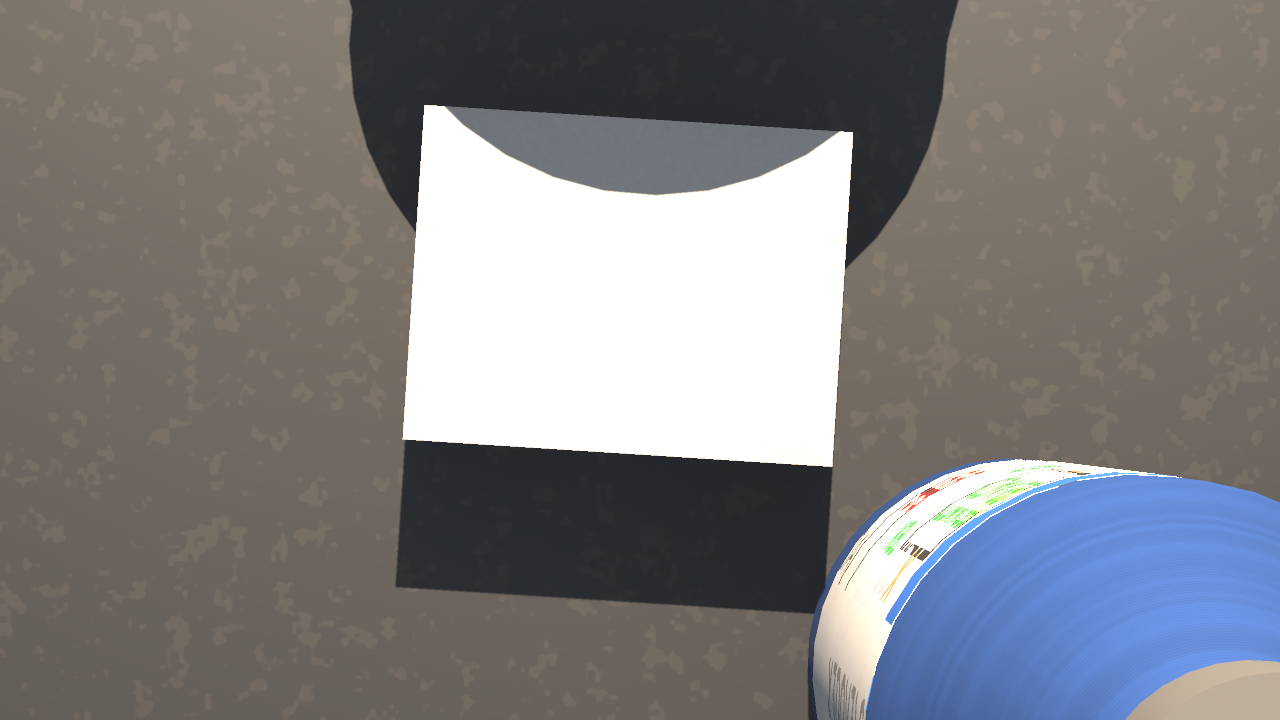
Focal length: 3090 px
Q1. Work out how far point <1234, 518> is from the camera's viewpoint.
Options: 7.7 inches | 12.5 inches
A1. 12.5 inches

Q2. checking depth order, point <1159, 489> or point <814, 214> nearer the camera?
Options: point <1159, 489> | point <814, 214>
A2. point <1159, 489>

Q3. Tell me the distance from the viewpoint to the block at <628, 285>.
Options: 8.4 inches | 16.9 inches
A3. 16.9 inches

